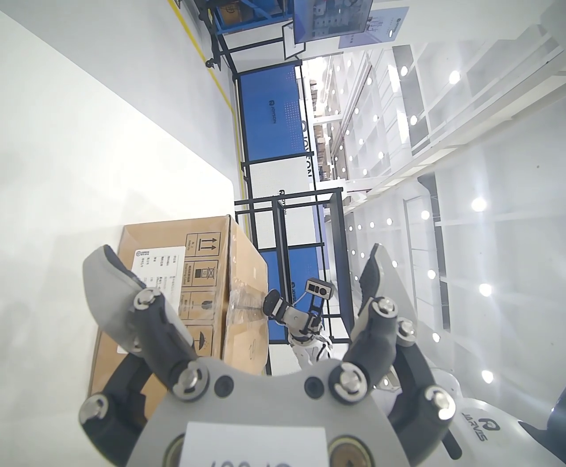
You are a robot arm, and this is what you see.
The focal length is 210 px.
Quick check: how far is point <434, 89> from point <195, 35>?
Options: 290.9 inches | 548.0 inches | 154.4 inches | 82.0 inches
154.4 inches
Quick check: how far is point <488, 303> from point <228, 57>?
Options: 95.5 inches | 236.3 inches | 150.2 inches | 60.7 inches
236.3 inches
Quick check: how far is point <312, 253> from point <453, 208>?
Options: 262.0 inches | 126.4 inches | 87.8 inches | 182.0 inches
126.4 inches
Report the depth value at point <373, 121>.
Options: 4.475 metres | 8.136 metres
4.475 metres
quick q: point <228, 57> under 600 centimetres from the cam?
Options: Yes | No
Yes
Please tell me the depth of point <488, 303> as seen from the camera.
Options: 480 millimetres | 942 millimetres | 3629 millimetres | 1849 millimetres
3629 millimetres
